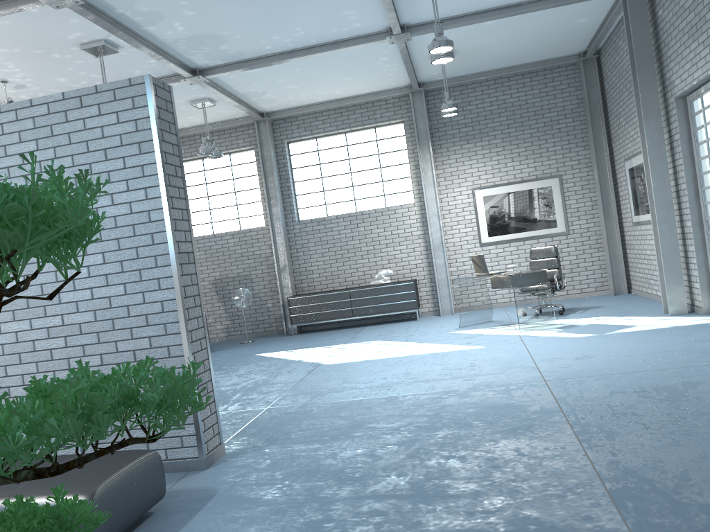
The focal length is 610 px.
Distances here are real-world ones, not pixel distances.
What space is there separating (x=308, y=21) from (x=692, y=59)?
13.7 ft

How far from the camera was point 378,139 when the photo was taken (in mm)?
11088

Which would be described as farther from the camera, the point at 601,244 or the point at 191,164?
the point at 191,164

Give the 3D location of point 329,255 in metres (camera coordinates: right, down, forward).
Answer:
(-0.46, -0.18, 11.15)

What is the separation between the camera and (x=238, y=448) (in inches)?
166

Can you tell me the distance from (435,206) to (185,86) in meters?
4.46

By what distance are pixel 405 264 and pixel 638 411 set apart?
7.20 meters

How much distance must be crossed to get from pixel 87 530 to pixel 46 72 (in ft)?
27.1

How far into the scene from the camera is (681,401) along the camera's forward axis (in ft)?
12.7

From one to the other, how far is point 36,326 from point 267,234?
7384mm

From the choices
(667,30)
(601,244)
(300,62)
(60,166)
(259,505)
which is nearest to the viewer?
(60,166)

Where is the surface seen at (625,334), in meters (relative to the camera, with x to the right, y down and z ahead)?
(2.84, 0.72, 6.47)

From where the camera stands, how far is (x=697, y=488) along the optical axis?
2639 mm

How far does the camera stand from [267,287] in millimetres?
11378

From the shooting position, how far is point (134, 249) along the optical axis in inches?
153

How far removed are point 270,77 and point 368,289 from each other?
12.5 ft

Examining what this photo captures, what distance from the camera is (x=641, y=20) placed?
7177mm

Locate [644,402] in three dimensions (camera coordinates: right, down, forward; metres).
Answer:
(1.87, 0.88, 3.97)

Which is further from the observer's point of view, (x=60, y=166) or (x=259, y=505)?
(x=259, y=505)

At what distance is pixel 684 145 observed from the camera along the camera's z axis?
695 centimetres

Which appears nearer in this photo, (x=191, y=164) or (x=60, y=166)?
(x=60, y=166)

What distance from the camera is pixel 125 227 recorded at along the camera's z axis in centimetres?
390

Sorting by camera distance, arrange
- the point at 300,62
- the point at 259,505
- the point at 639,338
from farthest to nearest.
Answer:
the point at 300,62
the point at 639,338
the point at 259,505
